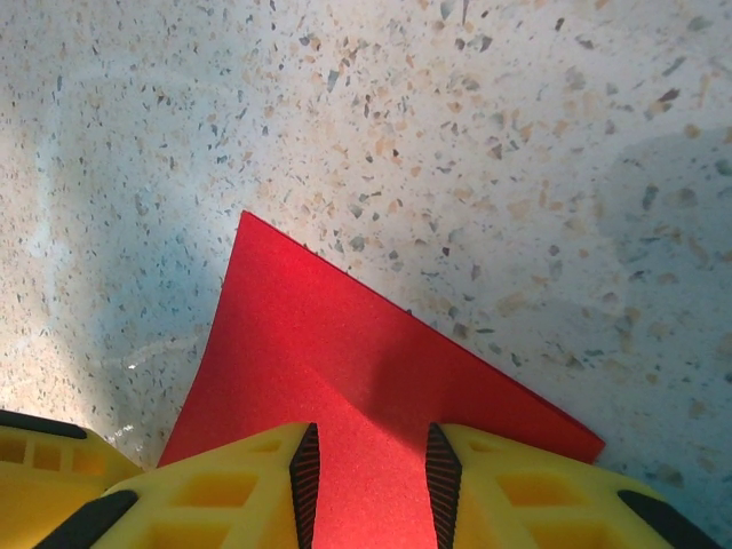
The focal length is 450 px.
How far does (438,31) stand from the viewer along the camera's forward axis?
83mm

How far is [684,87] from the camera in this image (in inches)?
2.52

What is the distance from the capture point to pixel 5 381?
0.232 metres

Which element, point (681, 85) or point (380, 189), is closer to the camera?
point (681, 85)

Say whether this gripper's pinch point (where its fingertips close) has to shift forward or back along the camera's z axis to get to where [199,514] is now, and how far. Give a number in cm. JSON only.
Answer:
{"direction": "back", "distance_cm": 3.5}

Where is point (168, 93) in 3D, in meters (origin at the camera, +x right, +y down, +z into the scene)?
(-0.057, -0.053, 0.128)

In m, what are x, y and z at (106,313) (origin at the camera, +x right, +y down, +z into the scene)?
(-0.096, 0.013, 0.164)

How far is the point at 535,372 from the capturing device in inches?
3.19

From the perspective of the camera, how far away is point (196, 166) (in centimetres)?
12.5

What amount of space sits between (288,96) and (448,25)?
0.040 m

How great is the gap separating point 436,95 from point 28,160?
7.21 inches

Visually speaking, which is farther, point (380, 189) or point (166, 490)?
point (380, 189)

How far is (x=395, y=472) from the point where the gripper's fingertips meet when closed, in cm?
1.2

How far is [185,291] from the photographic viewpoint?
5.32 inches

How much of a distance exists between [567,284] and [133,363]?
14.6 cm

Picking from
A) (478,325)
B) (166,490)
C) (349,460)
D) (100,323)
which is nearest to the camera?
(166,490)

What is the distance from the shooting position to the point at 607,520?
55mm

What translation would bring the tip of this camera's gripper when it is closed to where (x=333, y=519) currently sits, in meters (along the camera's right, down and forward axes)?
(-0.010, 0.026, 0.019)

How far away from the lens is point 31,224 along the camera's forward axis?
189mm

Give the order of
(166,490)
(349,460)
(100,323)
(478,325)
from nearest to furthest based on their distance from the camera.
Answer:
(166,490) < (478,325) < (349,460) < (100,323)

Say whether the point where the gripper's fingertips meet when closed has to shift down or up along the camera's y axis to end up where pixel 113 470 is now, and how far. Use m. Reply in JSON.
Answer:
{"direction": "down", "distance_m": 0.029}

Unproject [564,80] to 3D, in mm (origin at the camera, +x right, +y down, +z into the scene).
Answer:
(32, -32, 72)

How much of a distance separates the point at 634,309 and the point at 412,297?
4.0 centimetres

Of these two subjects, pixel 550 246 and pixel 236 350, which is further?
pixel 236 350

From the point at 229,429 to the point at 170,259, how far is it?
54 millimetres

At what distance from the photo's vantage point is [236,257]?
12.0 cm

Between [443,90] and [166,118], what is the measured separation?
0.087 metres
